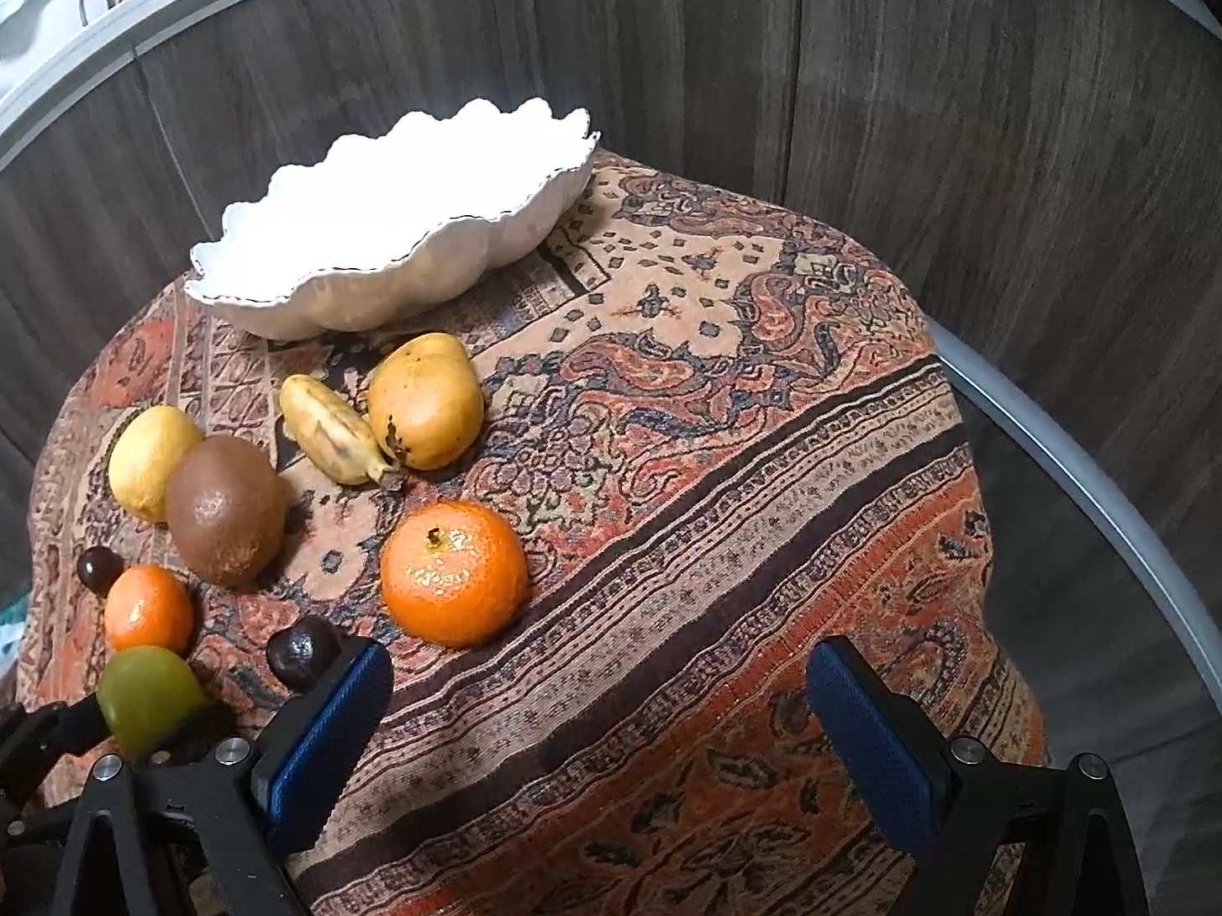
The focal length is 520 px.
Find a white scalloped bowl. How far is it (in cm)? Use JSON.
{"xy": [360, 239], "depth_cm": 32.9}
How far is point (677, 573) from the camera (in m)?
0.175
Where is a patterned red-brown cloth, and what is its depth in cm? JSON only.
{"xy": [724, 452], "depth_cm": 20.1}
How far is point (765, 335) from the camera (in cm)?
23.9
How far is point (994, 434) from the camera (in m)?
0.305
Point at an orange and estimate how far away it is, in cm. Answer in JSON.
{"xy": [453, 565], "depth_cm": 14.5}
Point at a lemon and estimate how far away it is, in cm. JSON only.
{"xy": [159, 437], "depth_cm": 18.1}
